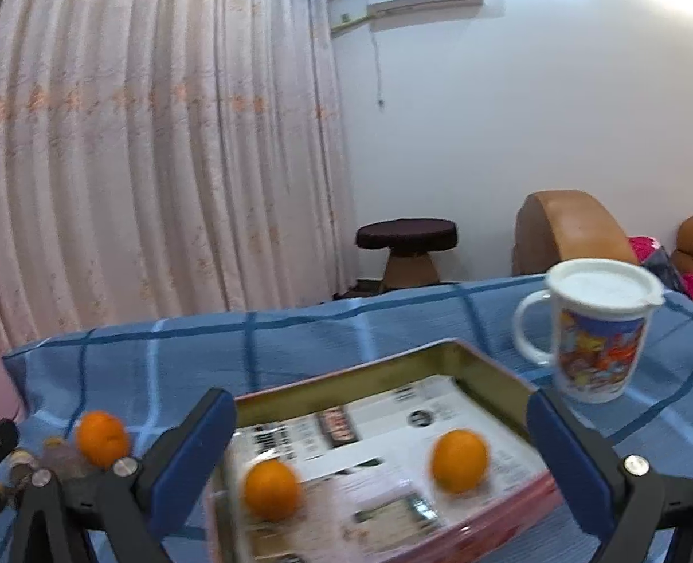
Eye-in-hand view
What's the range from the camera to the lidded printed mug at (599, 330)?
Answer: 19.7 cm, roughly.
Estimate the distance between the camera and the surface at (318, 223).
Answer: Roughly 223.4 cm from the viewpoint.
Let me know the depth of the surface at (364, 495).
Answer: 18.6 cm, roughly.
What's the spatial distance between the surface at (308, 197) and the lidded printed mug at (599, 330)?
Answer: The distance is about 205.3 cm.
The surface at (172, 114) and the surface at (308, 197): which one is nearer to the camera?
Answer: It's the surface at (172, 114).
